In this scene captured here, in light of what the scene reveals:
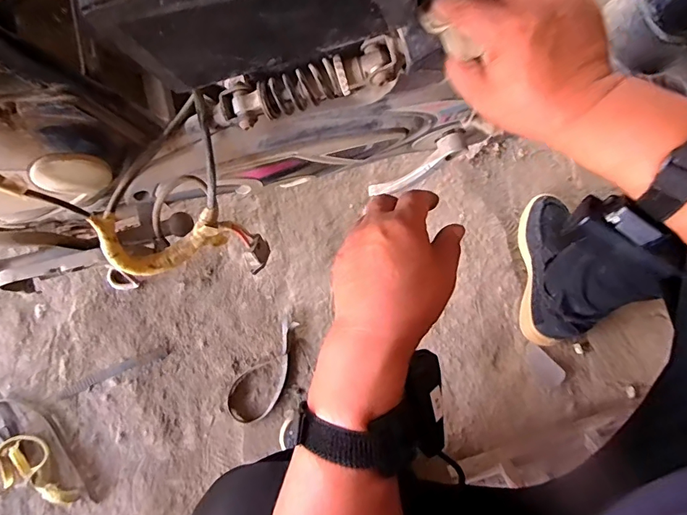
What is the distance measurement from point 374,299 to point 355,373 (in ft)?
0.165

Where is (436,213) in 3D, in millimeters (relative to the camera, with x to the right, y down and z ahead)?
(171, -82, 819)

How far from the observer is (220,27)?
11.91 inches

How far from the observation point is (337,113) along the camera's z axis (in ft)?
1.450

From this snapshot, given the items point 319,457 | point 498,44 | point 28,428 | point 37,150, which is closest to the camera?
point 319,457

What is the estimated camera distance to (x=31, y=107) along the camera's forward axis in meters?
0.310

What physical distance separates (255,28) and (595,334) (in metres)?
0.758

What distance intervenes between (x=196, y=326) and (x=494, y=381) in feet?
1.742

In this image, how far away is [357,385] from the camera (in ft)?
0.888

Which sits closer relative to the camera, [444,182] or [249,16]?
[249,16]

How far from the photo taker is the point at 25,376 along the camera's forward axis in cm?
74.8

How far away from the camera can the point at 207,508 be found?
331mm

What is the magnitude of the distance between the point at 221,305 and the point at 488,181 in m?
0.554

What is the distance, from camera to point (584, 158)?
29.9 cm

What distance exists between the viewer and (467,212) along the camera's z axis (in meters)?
0.821

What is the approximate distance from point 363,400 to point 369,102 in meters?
0.297

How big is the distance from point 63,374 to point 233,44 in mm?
689

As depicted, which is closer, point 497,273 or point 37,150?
point 37,150

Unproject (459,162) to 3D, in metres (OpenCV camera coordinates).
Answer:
(0.225, -0.184, 0.860)

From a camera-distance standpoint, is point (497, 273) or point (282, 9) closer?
point (282, 9)

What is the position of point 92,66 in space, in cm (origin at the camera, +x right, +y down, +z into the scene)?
(-19.1, -14.5, 32.8)

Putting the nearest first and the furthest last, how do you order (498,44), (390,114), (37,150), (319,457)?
(319,457)
(498,44)
(37,150)
(390,114)

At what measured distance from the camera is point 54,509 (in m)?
0.705
